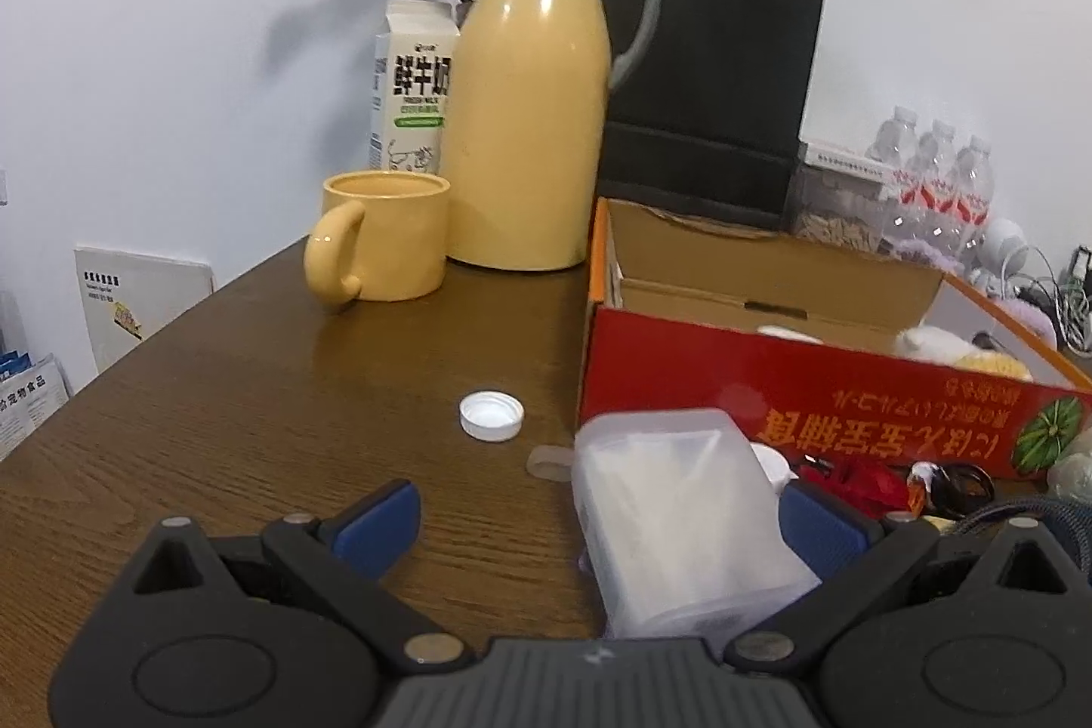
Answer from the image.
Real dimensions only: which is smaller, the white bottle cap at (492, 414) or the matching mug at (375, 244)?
The white bottle cap
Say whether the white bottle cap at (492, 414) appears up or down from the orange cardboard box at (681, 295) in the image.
Down
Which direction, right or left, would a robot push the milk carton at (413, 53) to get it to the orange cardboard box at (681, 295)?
Right
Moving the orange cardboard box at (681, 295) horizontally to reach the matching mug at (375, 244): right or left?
Left
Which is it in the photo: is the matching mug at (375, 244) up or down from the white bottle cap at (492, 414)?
Up
